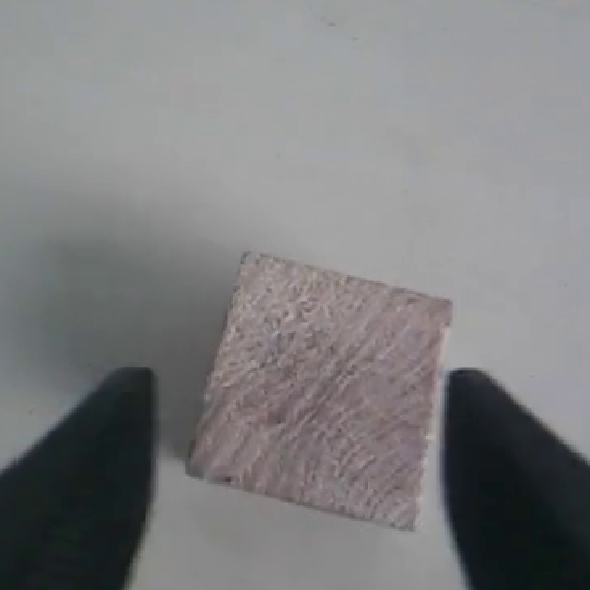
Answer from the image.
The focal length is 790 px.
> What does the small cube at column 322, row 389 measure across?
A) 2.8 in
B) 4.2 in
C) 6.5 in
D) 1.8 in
D)
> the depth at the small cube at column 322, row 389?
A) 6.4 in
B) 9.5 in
A)
